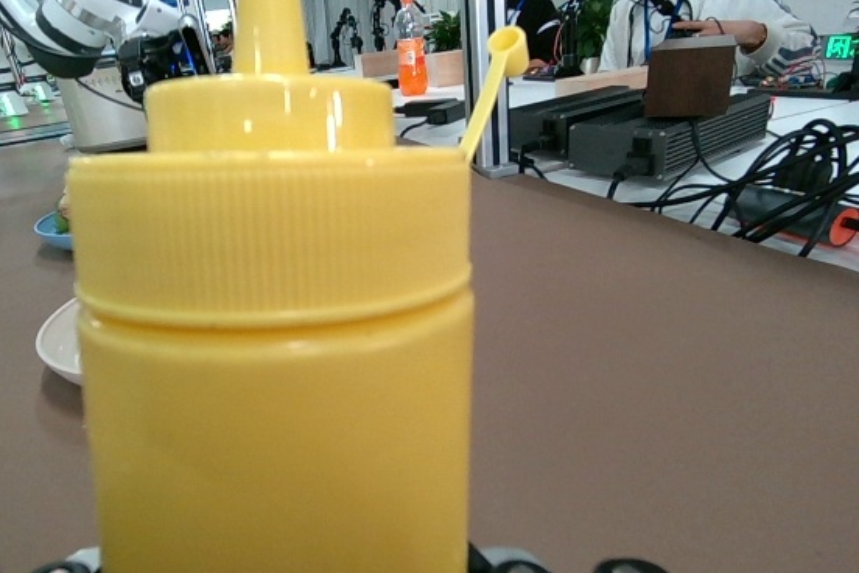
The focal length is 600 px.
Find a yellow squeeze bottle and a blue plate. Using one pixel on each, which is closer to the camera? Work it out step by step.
Yellow squeeze bottle: at (273, 259), depth ≈ 7.0 cm
Blue plate: at (44, 228), depth ≈ 67.1 cm
Depths: 7.0 < 67.1
Answer: yellow squeeze bottle
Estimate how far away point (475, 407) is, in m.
0.307
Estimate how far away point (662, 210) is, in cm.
57.2
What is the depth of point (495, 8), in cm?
70.6
